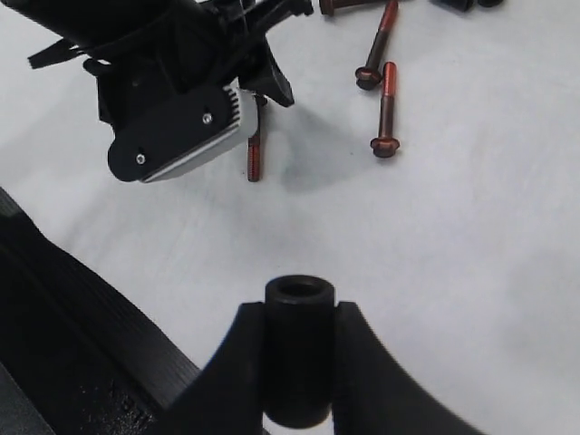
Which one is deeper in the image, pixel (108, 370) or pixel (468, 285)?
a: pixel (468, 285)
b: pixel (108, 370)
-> b
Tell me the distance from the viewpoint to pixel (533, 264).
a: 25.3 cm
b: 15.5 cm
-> a
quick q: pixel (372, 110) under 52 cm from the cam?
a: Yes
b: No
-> a
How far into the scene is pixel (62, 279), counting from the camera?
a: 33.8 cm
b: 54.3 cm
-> a
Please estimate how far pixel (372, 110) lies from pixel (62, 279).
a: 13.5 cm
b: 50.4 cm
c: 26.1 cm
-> c
